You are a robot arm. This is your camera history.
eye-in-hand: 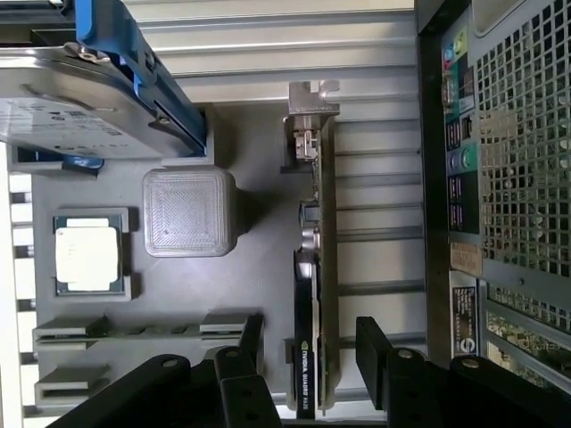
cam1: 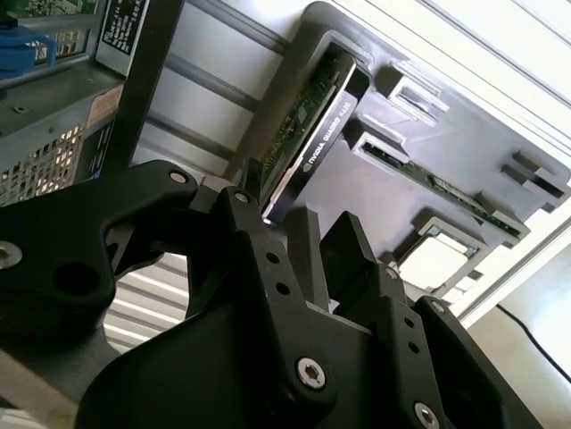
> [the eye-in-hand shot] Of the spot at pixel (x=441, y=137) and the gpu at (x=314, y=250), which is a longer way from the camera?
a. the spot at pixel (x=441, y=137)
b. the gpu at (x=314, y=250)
a.
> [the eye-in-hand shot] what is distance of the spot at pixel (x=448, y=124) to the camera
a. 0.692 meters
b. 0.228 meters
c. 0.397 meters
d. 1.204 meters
b.
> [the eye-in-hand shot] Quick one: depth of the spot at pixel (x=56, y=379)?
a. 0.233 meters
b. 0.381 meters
a.
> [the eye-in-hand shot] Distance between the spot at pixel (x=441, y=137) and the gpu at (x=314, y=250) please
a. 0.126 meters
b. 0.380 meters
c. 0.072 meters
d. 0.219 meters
a.
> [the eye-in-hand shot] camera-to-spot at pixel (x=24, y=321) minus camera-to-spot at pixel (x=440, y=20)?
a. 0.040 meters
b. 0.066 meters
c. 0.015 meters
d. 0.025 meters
a.
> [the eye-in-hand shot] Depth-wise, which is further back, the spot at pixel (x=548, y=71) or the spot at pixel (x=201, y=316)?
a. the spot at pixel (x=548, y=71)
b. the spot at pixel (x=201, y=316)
b.
